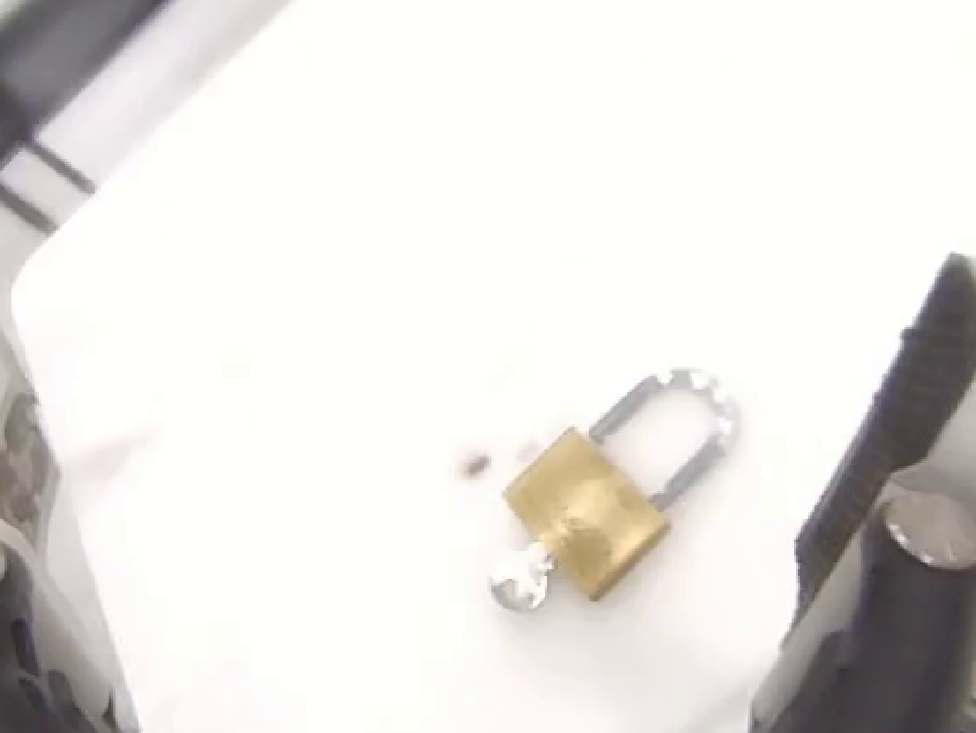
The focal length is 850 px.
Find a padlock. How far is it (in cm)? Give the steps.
Location: (590, 518)
Endpoints: (497, 600), (715, 381)
Size in pixels = √((715 - 497)² + (600 - 381)²) = 309 px
Physical size ≈ 9.9 cm
Depth = focal length · physical size / size in pixels = 850 · 9.9 / 309 = 27.2 cm
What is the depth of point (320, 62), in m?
0.48
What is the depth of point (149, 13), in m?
1.13
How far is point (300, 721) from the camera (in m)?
0.28
